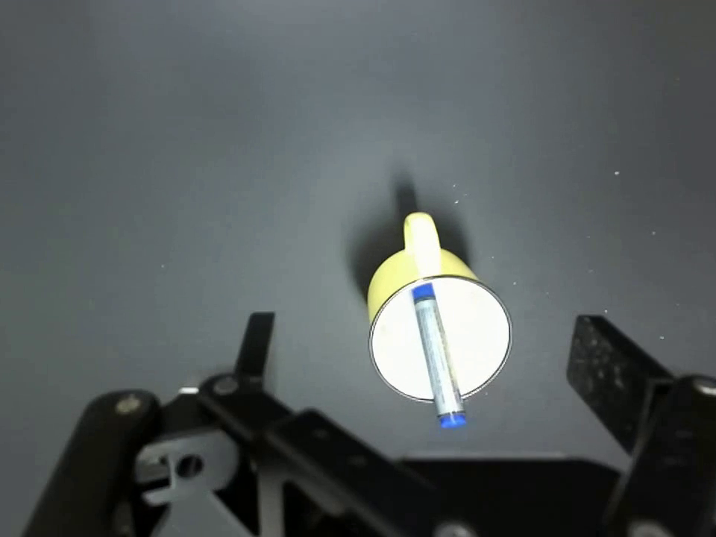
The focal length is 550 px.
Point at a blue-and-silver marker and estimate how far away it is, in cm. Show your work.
Position in the image: (449, 403)
Edges: (419, 285), (454, 427)
Size in pixels = √((454 - 419)² + (427 - 285)²) = 146 px
Physical size ≈ 9.8 cm
Distance = focal length · physical size / size in pixels = 550 · 9.8 / 146 = 36.9 cm
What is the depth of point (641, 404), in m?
0.126
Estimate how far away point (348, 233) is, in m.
0.439
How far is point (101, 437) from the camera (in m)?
0.098
